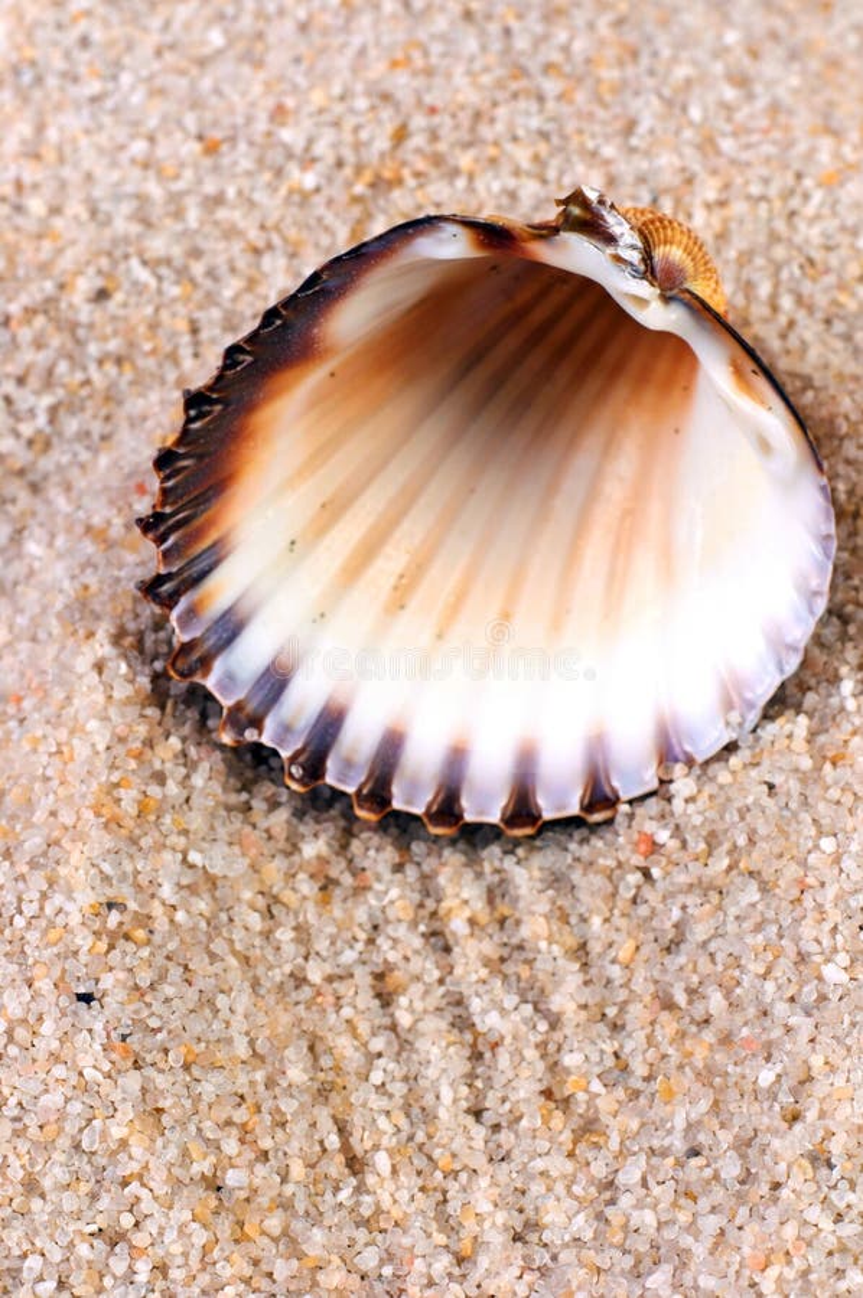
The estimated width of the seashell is 3.0 centimetres.
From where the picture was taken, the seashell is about 9.6 centimetres away.
